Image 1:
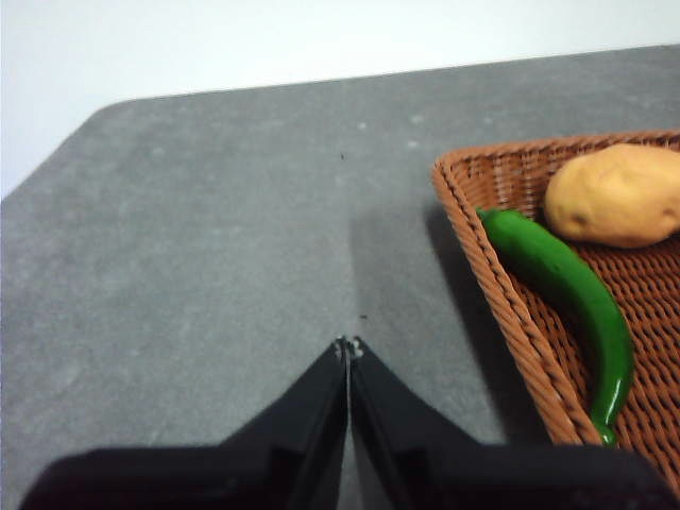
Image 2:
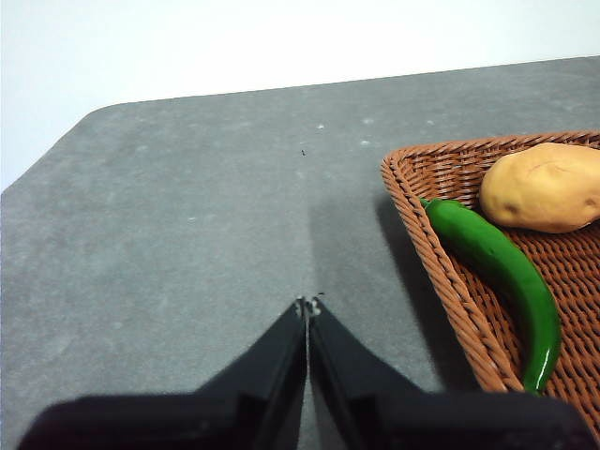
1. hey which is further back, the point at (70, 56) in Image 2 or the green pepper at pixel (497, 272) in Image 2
The point at (70, 56) in Image 2
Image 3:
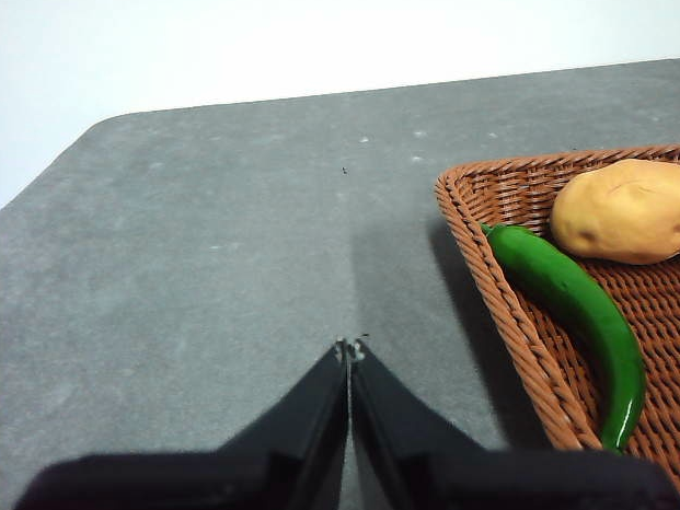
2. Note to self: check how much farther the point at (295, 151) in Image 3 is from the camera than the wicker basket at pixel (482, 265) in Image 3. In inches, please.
12.1 inches
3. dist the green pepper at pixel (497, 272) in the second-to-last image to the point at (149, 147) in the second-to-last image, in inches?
17.8 inches
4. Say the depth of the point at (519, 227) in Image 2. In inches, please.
12.3 inches
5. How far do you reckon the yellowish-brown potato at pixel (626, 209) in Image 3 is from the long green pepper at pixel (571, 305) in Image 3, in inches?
2.9 inches
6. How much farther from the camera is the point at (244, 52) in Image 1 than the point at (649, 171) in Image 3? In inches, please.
15.4 inches
